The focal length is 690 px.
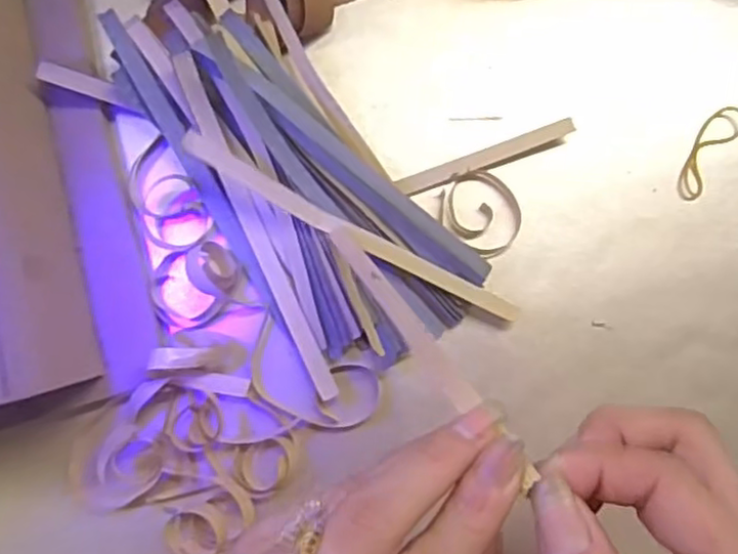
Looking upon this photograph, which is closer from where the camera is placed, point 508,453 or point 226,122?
point 508,453

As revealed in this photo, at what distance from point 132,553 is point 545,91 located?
0.973ft

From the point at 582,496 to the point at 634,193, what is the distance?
21.1 cm

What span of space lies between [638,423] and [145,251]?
23.9cm

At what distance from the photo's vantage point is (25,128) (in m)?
0.320

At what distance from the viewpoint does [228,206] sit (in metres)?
0.342

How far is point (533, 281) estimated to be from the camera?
0.347m

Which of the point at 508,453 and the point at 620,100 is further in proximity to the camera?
the point at 620,100

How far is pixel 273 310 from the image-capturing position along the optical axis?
340mm

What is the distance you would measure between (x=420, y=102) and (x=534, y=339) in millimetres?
134

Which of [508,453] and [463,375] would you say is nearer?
[508,453]

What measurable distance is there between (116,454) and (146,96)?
163mm

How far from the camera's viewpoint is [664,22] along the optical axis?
35.6 cm

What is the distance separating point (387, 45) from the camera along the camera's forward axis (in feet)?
1.166

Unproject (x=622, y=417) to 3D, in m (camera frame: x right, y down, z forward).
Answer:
(0.076, 0.042, 0.201)

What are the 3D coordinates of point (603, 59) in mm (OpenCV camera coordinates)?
(126, -116, 354)

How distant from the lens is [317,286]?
1.106 feet

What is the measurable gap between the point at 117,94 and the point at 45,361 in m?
0.124

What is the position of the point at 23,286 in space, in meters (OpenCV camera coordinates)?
(-0.134, 0.003, 0.291)

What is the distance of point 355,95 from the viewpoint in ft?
1.157

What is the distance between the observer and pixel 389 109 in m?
0.353
